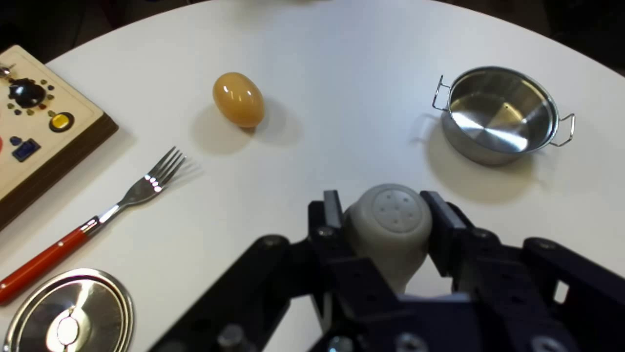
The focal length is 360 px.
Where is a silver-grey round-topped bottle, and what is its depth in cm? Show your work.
Position in the image: (391, 236)
Edges: (361, 196), (423, 261)
Size in the image = sqrt((423 - 361)^2 + (261 - 196)^2) = 90 px
Physical size ≈ 3.4 cm
Distance = focal length * physical size / size in the image = 360 * 3.4 / 90 = 13.6 cm
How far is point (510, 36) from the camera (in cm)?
42.6
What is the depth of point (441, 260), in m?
0.14
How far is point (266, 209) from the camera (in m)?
0.33
